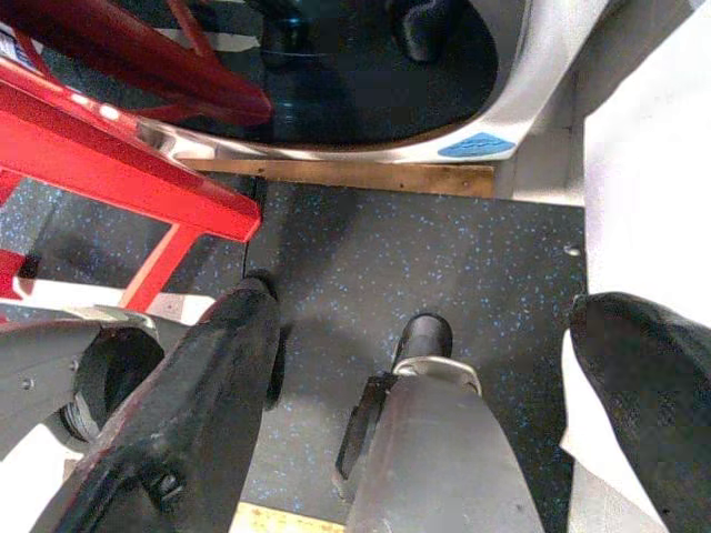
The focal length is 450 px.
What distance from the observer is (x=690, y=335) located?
7.0cm

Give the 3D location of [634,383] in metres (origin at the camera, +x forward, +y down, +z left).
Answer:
(0.079, 0.022, -0.050)

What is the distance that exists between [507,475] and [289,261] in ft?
1.73

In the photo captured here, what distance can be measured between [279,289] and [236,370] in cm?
59.5

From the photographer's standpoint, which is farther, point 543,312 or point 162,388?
point 543,312

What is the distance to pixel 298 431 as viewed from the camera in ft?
2.11

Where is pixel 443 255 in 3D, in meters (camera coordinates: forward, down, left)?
(0.617, -0.008, -0.122)

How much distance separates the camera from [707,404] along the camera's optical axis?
0.06 meters

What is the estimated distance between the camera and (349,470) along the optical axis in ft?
0.79

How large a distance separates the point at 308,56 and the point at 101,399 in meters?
0.49

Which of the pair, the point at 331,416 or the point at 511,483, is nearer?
the point at 511,483

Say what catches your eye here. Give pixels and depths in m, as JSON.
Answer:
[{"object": "floor", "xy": [444, 255], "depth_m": 0.616}]

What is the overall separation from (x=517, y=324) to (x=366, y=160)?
1.062 feet

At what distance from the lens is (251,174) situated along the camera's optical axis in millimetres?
683

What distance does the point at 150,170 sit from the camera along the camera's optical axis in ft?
1.56

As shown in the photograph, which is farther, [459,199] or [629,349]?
[459,199]

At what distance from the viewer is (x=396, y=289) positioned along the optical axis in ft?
2.05

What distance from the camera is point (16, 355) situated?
0.25 m
